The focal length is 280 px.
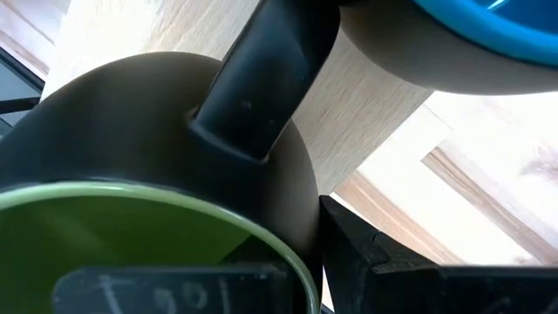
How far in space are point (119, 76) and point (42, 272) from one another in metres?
0.080

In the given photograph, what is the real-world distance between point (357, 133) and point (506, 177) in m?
0.220

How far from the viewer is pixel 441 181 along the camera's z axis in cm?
29.8

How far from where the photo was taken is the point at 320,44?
0.212 feet

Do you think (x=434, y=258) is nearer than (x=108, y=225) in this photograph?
No

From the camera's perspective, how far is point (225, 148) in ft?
0.230

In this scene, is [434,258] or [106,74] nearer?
[106,74]

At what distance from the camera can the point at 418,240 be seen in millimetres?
326

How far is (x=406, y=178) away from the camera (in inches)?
12.12

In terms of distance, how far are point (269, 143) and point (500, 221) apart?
33.2 centimetres

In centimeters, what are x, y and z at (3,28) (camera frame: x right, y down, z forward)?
(-35.5, -16.6, 36.0)

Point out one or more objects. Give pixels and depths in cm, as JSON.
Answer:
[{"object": "green mug", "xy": [131, 174], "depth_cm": 5.4}]

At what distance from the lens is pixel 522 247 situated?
30.6 centimetres

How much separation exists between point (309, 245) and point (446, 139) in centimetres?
26.7

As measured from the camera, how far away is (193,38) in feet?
0.528

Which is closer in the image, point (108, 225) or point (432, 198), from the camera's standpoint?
point (108, 225)

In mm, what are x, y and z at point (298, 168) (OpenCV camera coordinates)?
(5, 3, 88)

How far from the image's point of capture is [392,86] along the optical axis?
0.480 feet
